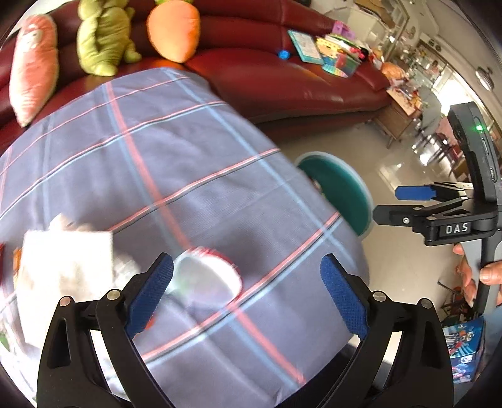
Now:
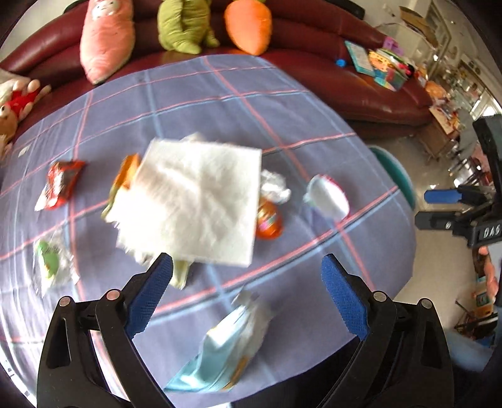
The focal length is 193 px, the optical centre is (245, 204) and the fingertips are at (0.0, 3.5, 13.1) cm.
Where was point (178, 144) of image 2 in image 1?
[41, 237]
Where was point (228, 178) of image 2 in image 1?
[80, 276]
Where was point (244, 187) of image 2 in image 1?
[96, 284]
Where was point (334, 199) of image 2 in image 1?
[219, 273]
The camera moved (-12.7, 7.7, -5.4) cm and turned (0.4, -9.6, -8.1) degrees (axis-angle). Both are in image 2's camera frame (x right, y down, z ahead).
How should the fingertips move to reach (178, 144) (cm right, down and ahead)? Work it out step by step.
Match in image 1: (41, 237)
Lens distortion: too large to triangulate
Estimated depth ≈ 20.9 cm
Right of the camera ≈ -7.9 cm
Down from the camera ≈ -7.0 cm
Offset = (right, down, depth) - fingertips = (-7.9, -7.0, 20.9) - (0.0, 3.5, 13.1) = (-7.9, -10.5, 7.8) cm
Between the fingers? no
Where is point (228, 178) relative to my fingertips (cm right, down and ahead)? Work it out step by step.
Match in image 1: (80, 276)
Lens distortion: too large to triangulate
Estimated depth ≈ 20.5 cm
Right of the camera = (x - centre x) × depth / focal length = (228 - 245) × 20.5 / 193 = -1.8 cm
Down from the camera = (y - centre y) × depth / focal length = (178 - 204) × 20.5 / 193 = -2.8 cm
Offset = (right, down, depth) - fingertips = (-1.8, -2.8, 20.5) - (0.0, 3.5, 13.1) = (-1.8, -6.3, 7.4) cm
Between the fingers? no
